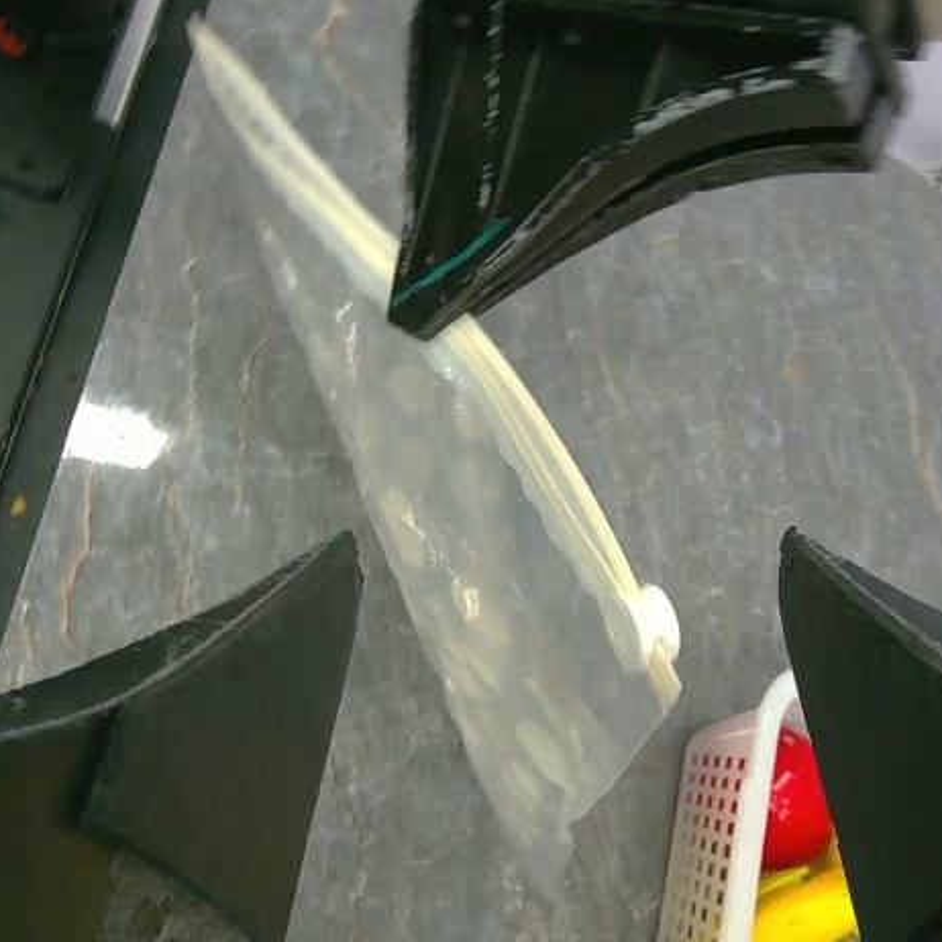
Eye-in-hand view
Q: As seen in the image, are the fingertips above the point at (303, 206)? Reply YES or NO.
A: NO
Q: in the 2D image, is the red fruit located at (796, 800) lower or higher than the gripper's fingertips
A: lower
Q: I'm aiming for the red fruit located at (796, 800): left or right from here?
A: right
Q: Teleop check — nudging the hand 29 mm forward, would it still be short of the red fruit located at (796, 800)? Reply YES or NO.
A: YES
